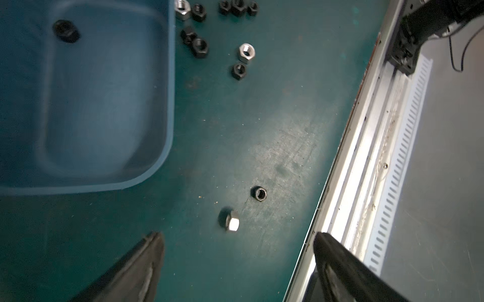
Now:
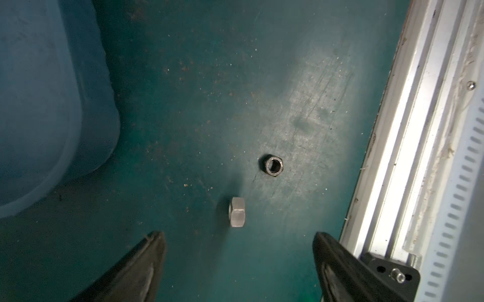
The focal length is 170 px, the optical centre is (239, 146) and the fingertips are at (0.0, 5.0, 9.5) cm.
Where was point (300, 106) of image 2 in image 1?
[281, 158]
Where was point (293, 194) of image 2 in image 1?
[270, 217]
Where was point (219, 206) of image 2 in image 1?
[220, 217]
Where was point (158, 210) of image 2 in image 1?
[177, 211]
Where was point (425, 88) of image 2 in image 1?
[359, 162]
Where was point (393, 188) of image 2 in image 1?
[337, 225]
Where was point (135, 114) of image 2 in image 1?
[178, 143]
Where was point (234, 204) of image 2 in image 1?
[232, 214]
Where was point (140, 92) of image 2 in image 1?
[183, 130]
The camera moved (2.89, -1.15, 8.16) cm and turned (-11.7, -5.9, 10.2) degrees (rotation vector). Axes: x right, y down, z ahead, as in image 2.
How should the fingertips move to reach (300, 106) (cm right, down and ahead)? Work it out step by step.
In image 1: (281, 158)
Lens distortion: small
Without the rotation = (281, 158) rotated by (11.7, 5.9, -10.2) degrees = (299, 113)
Disparity in y = 113 − 106 = 7 px, too small to triangulate
Depth by eye ≈ 17.0 cm
Right of the camera ≈ 6.1 cm
Down from the camera ≈ -3.7 cm
From the fingertips = (right, down, depth) − fingertips = (6.1, -3.7, 17.0) − (0.0, 5.0, 9.5) = (6.1, -8.7, 7.5) cm
Between the fingers? no
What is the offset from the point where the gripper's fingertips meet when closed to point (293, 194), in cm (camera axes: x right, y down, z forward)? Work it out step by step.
In image 1: (270, 217)
Lens distortion: small, but non-square pixels can throw off triangulation
Depth by eye ≈ 17.2 cm
Right of the camera ≈ 5.5 cm
Down from the camera ≈ 4.6 cm
From the fingertips = (right, down, depth) − fingertips = (5.5, 4.6, 17.2) − (0.0, 5.0, 9.5) = (5.5, -0.4, 7.7) cm
Between the fingers? no
